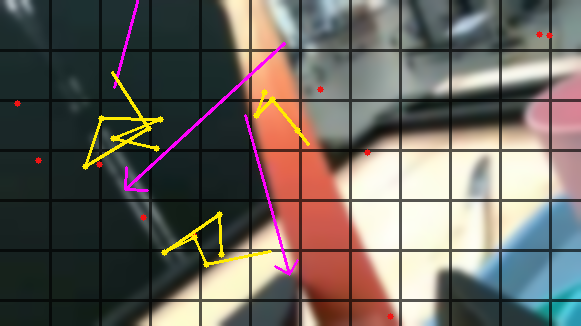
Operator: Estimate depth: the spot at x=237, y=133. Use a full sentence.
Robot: In this image, the depth of the spot at x=237, y=133 is roughly 8.2ft.
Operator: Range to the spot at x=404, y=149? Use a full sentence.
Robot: From the lens, the spot at x=404, y=149 is about 2.2ft away.
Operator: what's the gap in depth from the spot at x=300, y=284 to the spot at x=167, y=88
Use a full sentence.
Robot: Along the depth axis, the spot at x=167, y=88 lies beyond the spot at x=300, y=284 by 7.4ft.
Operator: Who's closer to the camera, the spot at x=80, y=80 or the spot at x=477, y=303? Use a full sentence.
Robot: When the spot at x=80, y=80 and the spot at x=477, y=303 are compared by distance to the camera, the closer is the spot at x=477, y=303.
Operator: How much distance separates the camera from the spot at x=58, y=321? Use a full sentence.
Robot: The camera sees the spot at x=58, y=321 at a depth of 7.0ft.
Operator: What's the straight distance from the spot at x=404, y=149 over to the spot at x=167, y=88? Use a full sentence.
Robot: The 3D distance between the spot at x=404, y=149 and the spot at x=167, y=88 comes to 6.0ft.
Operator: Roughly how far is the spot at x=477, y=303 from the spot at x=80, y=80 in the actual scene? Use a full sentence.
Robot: The spot at x=477, y=303 and the spot at x=80, y=80 sit about 7.5ft from each other.
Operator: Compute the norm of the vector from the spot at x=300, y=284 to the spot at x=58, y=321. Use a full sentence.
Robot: The distance from the spot at x=300, y=284 to the spot at x=58, y=321 is 7.5ft.
